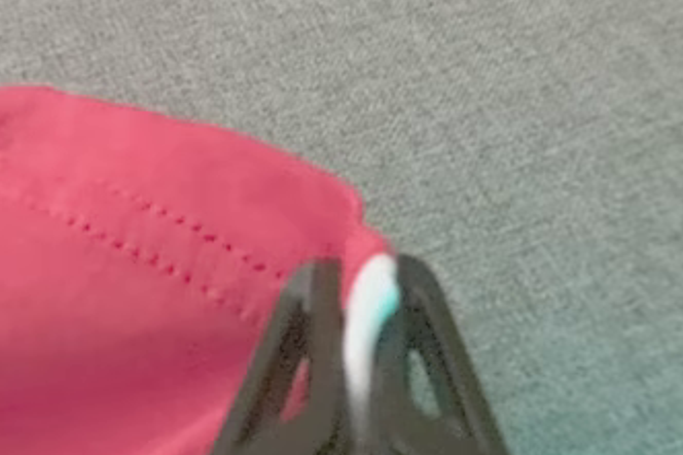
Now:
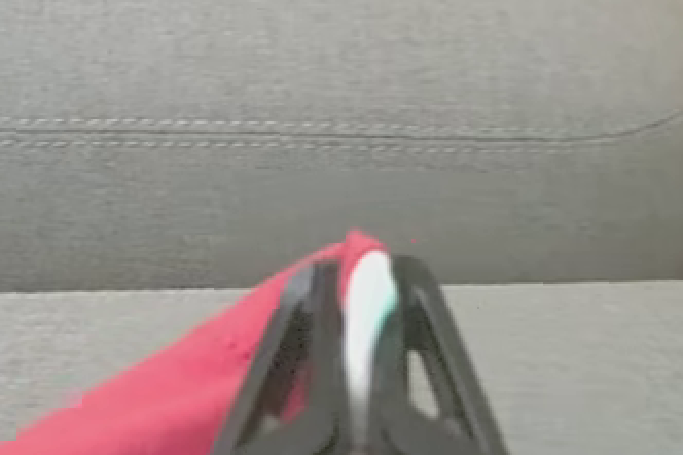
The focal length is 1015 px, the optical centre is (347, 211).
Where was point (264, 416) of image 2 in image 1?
on the gripper
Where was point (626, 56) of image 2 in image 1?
out of view
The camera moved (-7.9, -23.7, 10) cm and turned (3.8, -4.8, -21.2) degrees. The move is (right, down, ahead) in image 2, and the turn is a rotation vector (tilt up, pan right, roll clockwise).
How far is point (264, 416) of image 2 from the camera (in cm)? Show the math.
Same point in image 1: it moves with the camera, so can't triangulate
Depth by eye ≈ 8.4 cm
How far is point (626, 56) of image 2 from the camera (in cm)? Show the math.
Same point in image 1: out of view, so can't triangulate
Depth by eye ≈ 42.0 cm
